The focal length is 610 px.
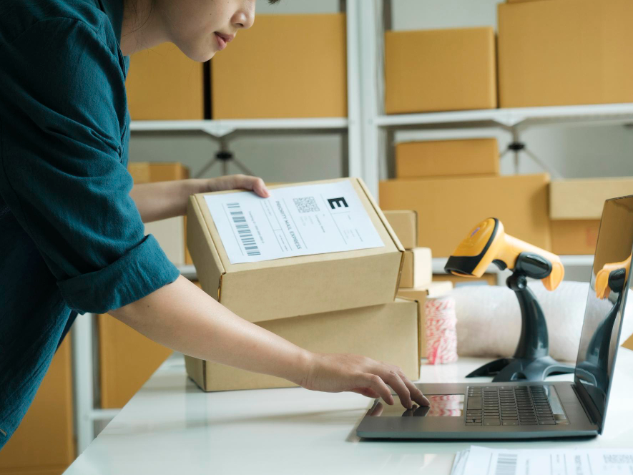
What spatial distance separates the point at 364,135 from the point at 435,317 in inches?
41.5

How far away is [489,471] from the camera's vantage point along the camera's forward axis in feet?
1.71

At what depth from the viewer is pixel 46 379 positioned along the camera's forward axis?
1853 millimetres

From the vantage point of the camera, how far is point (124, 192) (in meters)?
0.55

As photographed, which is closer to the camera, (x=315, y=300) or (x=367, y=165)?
(x=315, y=300)

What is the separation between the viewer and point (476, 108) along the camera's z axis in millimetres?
1867

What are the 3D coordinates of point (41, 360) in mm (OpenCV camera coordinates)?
(-293, 132, 649)

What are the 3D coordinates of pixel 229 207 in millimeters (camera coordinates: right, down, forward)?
(-127, -43, 885)

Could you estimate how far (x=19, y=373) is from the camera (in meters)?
0.62

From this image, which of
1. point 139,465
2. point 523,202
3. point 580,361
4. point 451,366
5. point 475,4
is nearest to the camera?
point 139,465

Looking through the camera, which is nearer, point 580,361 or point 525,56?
point 580,361

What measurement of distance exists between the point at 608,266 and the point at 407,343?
0.32 metres

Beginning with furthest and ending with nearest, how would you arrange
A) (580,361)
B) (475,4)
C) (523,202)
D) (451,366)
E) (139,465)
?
(475,4) > (523,202) > (451,366) > (580,361) > (139,465)

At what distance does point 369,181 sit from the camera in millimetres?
1940

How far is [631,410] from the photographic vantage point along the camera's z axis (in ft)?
2.33

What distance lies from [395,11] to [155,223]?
1.32 metres

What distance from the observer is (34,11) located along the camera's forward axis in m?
0.53

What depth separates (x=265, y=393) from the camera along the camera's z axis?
875 mm

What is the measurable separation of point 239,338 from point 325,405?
23cm

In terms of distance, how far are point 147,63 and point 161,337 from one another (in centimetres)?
152

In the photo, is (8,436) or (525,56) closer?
(8,436)

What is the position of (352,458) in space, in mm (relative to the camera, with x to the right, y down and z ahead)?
(35, 214, 586)

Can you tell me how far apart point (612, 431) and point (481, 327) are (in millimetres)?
427
